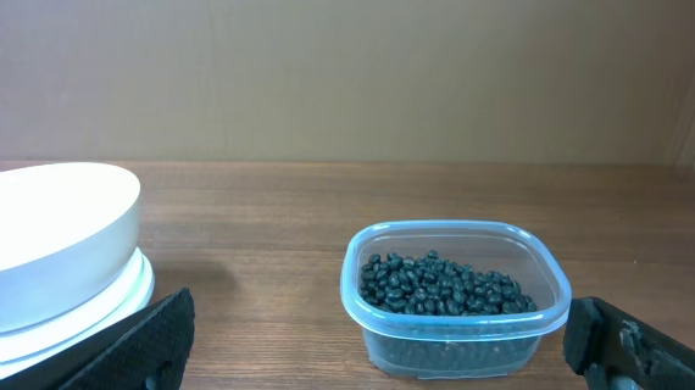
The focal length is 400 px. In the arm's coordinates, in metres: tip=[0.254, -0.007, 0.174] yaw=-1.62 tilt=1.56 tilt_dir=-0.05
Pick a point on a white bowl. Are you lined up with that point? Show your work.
White bowl: at (68, 201)
Where the gripper would land if lowered vertically: below the image
Offset right in the image ≈ -0.293 m
Offset up in the image ≈ 0.244 m
Image right, in the arm's axes = (cos(yaw), sin(yaw)) = (cos(-1.62), sin(-1.62)) = (-0.049, -0.999)
Image up, in the arm's axes = (-sin(yaw), cos(yaw)) = (0.999, -0.049)
Move = offset right × image right + offset up × image up = -0.293 × (-0.049, -0.999) + 0.244 × (0.999, -0.049) = (0.258, 0.281) m
Goal = tip + move = (0.254, -0.007) + (0.258, 0.281) = (0.512, 0.274) m
Length of the move = √(0.258² + 0.281²) = 0.381 m
Lined up (within 0.02 m)? 0.381 ≥ 0.02, so no
